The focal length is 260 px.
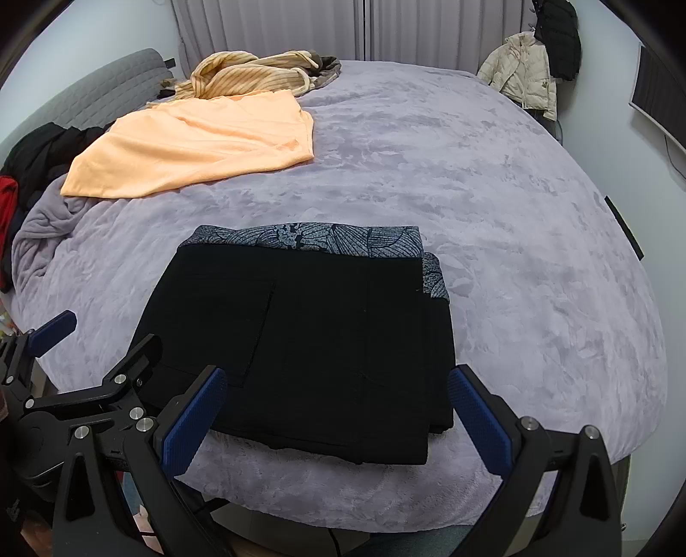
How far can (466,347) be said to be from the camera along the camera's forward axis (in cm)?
22.4

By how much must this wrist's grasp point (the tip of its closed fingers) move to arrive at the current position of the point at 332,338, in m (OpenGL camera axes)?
(-0.003, 0.004, -0.056)

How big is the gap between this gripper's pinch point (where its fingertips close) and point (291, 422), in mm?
61

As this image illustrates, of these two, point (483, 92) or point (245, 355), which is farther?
point (483, 92)

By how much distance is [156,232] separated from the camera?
36.7 centimetres

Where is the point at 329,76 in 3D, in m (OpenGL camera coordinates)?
(-0.027, 0.856, -0.782)

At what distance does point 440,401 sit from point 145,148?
0.720m

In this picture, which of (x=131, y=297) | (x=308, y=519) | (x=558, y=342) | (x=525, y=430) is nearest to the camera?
(x=525, y=430)

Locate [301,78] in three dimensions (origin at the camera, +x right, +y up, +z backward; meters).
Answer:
(-0.127, 0.779, -0.717)

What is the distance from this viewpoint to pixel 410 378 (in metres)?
0.165

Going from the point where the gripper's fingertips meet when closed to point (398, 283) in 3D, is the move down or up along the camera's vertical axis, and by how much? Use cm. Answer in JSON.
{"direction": "up", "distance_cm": 4.4}

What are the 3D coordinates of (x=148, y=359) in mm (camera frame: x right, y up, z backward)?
(-108, -38, -120)

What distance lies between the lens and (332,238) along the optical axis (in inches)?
9.06

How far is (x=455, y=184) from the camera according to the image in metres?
0.358

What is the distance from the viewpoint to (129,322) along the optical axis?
26.6cm

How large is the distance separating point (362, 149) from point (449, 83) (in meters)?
0.813

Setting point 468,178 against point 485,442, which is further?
point 468,178

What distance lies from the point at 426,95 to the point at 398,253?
0.766 metres

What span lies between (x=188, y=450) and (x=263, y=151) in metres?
0.492

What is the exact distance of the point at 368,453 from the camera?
0.139 metres

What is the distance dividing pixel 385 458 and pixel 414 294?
122 millimetres

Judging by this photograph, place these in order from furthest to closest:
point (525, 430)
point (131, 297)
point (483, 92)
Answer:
point (483, 92), point (131, 297), point (525, 430)

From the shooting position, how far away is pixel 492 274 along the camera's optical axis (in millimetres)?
264

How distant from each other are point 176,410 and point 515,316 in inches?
11.56

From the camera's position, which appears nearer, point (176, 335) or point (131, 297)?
point (176, 335)

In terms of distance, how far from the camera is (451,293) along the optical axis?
0.256 m

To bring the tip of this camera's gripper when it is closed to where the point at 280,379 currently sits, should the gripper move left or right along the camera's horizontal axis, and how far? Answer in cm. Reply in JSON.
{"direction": "left", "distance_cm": 3.9}
